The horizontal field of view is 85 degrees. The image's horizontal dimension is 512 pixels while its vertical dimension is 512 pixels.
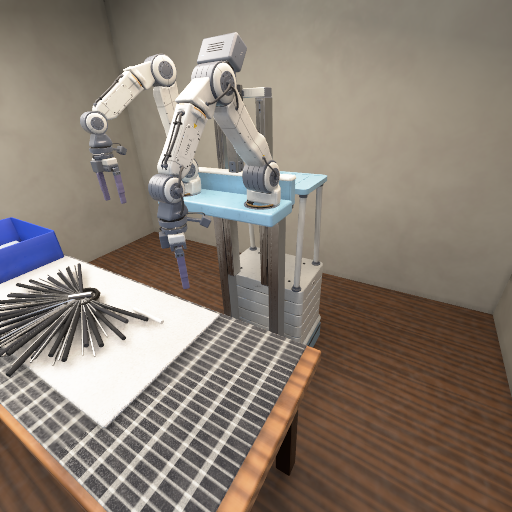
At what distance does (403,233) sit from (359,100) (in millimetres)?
1048

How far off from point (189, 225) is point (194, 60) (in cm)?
168.0

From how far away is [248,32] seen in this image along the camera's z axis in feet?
7.117

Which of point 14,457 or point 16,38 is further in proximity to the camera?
point 16,38

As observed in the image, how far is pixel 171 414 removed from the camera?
0.755 meters

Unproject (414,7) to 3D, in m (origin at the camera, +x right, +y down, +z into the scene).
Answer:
(0.935, -1.466, 1.655)

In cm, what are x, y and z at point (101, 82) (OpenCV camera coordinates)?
(-156.4, -175.7, 284.1)

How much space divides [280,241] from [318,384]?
96.0 centimetres

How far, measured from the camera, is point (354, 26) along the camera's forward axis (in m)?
1.831

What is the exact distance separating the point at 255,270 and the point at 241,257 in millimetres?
188

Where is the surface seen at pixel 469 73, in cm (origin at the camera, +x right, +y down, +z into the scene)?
(126.0, -107.7, 165.6)

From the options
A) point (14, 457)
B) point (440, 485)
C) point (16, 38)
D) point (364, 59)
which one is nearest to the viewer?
point (440, 485)

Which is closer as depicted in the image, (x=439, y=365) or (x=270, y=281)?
(x=270, y=281)

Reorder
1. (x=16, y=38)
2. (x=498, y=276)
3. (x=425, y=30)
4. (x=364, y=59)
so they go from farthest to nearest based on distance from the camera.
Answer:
1. (x=16, y=38)
2. (x=498, y=276)
3. (x=364, y=59)
4. (x=425, y=30)

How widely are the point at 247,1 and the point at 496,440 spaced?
3.128 metres

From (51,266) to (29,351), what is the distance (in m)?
0.708

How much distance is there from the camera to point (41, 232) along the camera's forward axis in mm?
1582

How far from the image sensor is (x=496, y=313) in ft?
6.812

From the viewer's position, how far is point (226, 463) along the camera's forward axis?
647 mm

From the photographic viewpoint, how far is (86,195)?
2.949 metres

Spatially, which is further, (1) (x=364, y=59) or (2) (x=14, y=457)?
(1) (x=364, y=59)

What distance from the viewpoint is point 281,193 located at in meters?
1.065

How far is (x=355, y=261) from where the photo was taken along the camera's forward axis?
99.70 inches
